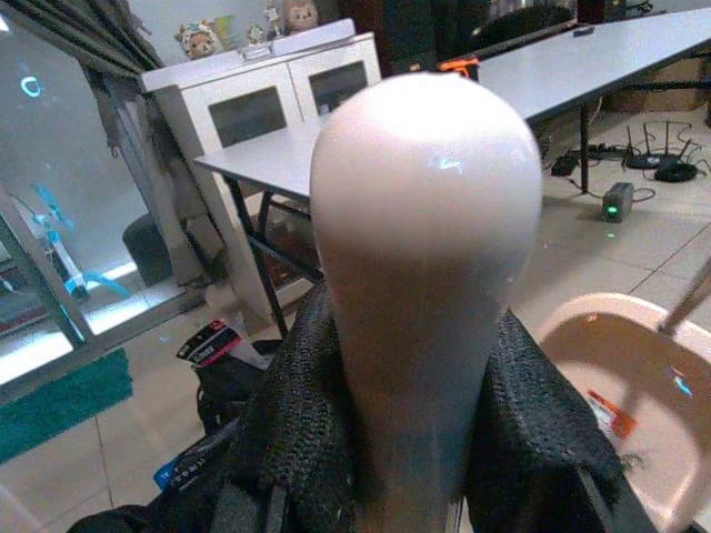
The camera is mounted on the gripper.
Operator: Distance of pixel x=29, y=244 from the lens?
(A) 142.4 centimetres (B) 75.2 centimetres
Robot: A
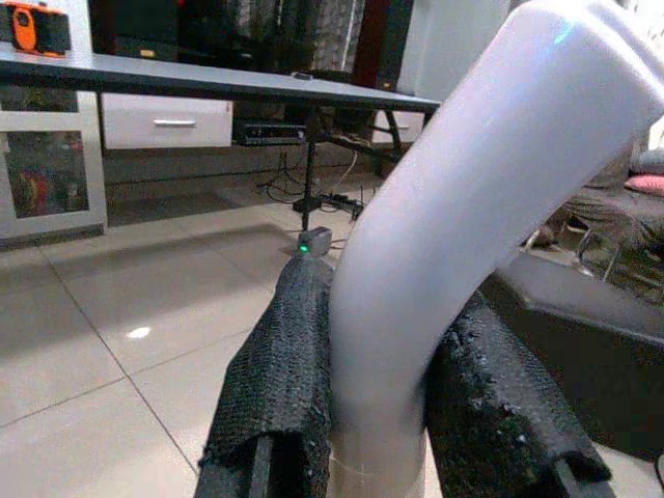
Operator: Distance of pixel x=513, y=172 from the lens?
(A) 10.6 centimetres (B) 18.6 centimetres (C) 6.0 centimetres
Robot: C
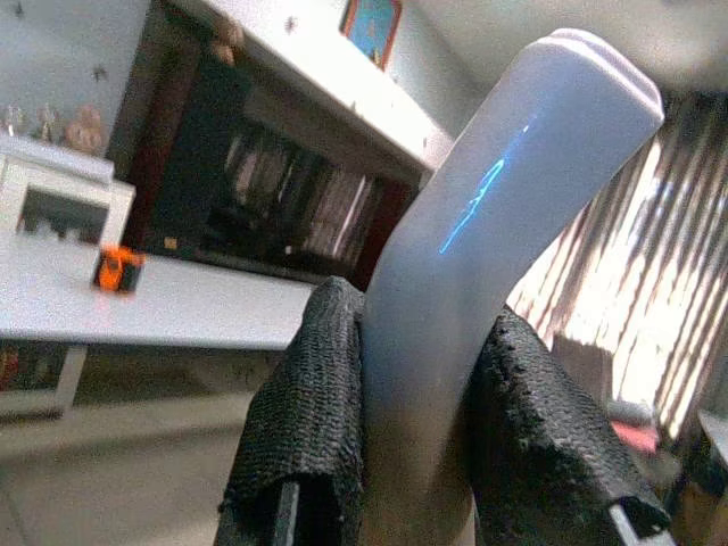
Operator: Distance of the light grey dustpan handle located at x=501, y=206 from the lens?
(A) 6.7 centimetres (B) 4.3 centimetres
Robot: A
